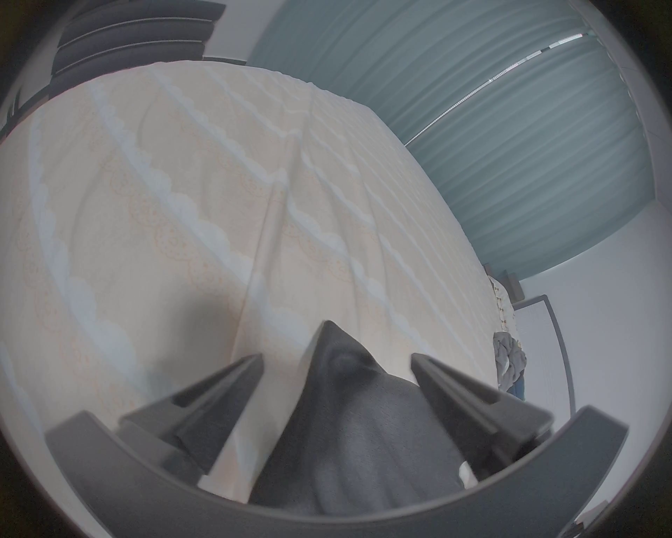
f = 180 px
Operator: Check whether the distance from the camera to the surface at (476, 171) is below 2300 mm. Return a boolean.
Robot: true
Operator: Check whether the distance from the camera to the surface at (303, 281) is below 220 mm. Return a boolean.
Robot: true
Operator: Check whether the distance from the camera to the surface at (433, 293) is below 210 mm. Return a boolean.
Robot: false
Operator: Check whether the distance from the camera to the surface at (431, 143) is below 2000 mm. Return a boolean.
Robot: true
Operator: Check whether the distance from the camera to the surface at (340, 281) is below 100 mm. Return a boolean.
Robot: false
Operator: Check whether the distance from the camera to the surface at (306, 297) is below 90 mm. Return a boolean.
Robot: false
